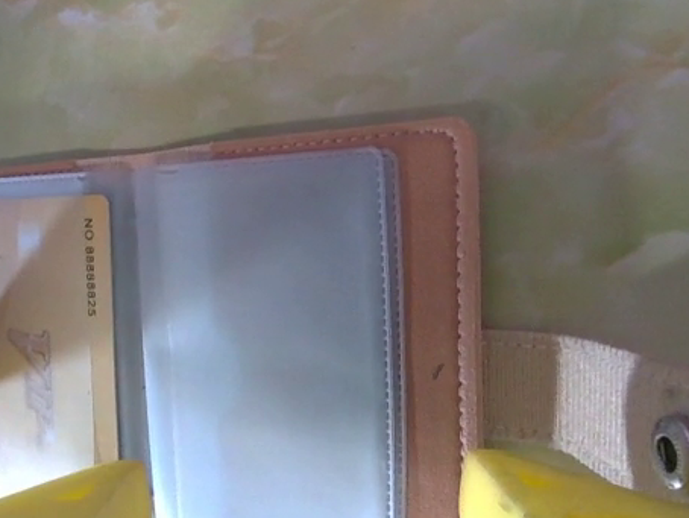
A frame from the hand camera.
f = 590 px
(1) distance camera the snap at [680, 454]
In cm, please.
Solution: roughly 10.6 cm
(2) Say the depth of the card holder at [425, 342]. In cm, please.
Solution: roughly 12.1 cm
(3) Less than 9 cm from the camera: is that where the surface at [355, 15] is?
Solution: no
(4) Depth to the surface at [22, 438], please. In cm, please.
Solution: roughly 15.7 cm
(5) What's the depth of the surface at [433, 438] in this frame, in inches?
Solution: roughly 4.8 in
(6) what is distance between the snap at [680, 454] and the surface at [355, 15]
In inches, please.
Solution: roughly 4.1 in
